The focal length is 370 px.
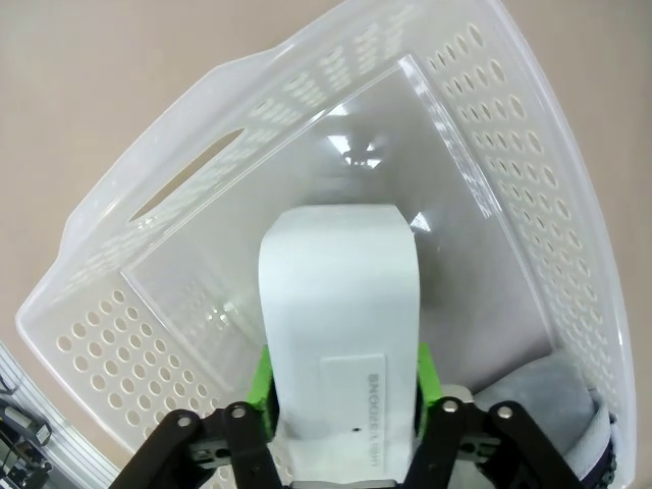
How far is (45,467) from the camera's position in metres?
0.371

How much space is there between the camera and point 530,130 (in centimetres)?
9.5

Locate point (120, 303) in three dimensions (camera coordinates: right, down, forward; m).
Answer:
(-0.112, 0.027, 0.177)

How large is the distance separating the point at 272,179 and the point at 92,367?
0.124 meters

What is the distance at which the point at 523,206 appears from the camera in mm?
135

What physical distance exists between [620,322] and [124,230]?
0.624ft

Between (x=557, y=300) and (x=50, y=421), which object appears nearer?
(x=557, y=300)

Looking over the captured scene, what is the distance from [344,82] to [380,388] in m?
0.117

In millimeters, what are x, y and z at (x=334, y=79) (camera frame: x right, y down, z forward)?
(3, -63, 123)

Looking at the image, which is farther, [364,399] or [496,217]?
[496,217]

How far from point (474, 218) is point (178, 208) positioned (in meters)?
0.141

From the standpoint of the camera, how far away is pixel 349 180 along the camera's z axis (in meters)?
0.165

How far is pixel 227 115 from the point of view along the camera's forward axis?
0.093 meters

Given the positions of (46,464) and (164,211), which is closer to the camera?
(164,211)

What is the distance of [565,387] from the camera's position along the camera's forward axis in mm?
148

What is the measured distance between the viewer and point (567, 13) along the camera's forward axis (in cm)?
12.6

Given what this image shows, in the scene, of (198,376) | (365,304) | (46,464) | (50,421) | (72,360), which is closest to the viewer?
(365,304)

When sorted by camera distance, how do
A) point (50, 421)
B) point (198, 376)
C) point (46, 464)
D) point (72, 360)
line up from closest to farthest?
point (72, 360), point (198, 376), point (46, 464), point (50, 421)

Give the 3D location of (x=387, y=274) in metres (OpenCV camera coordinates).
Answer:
(0.018, 0.006, 0.107)

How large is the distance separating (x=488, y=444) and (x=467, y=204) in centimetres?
10.7

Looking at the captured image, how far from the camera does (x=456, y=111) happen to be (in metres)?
0.140

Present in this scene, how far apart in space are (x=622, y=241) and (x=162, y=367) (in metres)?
0.269

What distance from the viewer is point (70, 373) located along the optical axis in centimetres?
13.1
